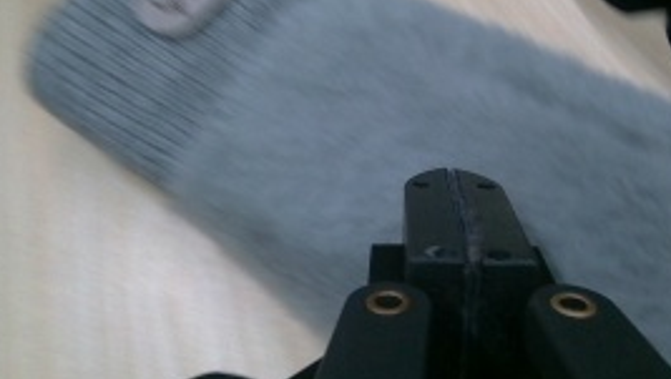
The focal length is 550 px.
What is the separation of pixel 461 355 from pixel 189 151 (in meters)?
0.08

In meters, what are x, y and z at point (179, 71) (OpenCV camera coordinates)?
(-0.041, -0.032, 0.149)

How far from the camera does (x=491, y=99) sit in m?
0.14

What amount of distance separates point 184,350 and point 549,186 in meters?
0.10

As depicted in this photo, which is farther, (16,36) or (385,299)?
(16,36)

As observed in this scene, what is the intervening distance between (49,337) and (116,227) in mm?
33

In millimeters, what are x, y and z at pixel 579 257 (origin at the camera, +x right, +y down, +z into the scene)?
(53, 15, 114)

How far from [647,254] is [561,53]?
0.250 feet

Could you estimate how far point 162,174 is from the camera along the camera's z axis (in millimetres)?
135

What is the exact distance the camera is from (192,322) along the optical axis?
14.8cm

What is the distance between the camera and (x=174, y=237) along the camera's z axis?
161mm

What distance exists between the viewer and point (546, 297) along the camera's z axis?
71mm

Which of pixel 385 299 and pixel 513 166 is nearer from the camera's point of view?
pixel 385 299

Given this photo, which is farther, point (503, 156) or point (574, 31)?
point (574, 31)

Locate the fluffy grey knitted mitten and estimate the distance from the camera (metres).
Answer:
(390, 109), 0.150 metres

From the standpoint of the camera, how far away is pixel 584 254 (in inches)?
4.49

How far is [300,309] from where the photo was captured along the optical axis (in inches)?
5.33

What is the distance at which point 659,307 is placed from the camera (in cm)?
10.6
